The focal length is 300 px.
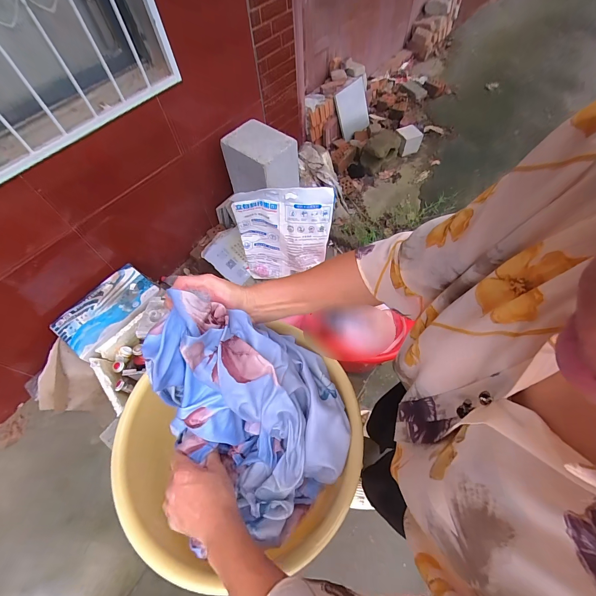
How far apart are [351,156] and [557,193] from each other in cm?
251.5

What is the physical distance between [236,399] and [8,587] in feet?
5.31

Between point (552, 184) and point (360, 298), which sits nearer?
point (552, 184)

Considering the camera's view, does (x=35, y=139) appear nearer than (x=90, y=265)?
Yes

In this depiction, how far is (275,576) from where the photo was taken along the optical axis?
307mm

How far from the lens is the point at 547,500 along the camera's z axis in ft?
0.57

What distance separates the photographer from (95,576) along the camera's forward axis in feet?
3.59

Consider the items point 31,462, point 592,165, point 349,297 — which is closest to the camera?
point 592,165

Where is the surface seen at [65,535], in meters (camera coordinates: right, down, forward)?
(-0.922, 0.941, 1.180)

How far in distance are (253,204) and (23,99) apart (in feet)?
2.51

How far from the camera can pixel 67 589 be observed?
3.577 ft

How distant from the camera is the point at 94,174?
146.7 cm

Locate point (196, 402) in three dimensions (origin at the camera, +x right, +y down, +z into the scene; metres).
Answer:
(-0.131, 0.135, 0.386)

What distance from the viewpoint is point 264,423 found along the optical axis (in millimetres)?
383

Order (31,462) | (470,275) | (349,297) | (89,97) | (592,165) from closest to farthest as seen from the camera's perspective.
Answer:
(592,165) < (470,275) < (349,297) < (89,97) < (31,462)

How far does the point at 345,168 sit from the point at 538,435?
2573 millimetres

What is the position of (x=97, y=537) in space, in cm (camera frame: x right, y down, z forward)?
(-77.5, 92.7, 115.2)

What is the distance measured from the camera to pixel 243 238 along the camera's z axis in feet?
3.71

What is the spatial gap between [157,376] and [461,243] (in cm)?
35.5

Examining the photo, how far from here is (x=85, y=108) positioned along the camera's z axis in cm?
110.8

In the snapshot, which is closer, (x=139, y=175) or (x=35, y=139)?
(x=35, y=139)

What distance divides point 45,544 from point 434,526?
1654 mm

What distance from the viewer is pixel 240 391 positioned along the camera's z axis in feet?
1.17
